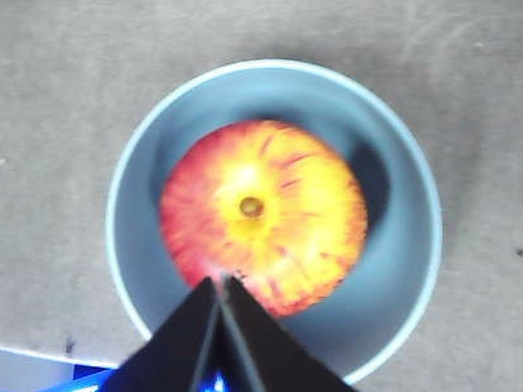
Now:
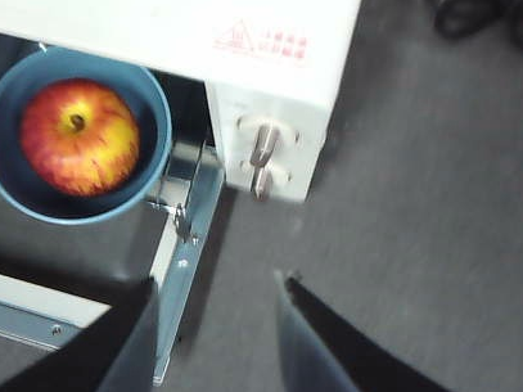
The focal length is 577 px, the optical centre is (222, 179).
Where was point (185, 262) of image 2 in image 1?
out of view
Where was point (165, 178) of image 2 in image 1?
out of view
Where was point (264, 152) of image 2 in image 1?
out of view
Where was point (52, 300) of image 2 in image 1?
out of view
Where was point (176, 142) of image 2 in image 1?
out of view
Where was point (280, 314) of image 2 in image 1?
on the gripper
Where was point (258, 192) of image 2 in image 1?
out of view
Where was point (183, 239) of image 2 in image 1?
out of view
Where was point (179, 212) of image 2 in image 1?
out of view
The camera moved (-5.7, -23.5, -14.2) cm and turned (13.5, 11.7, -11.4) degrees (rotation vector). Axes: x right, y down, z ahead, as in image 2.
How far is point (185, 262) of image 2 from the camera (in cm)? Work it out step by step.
Same point in image 1: out of view, so can't triangulate
Depth ≈ 42.8 cm
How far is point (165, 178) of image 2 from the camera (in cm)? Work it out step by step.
Same point in image 1: out of view, so can't triangulate
Depth ≈ 45.5 cm
